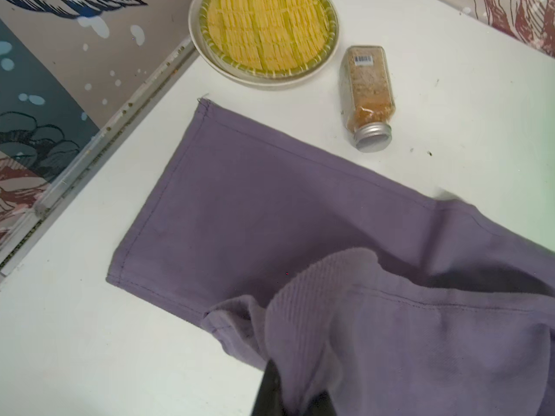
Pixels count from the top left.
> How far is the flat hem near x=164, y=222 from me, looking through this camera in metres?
0.318
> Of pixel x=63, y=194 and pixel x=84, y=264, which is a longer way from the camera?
pixel x=63, y=194
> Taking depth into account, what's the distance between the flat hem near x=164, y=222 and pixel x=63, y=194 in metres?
0.161
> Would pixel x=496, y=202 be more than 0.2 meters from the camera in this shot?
Yes.
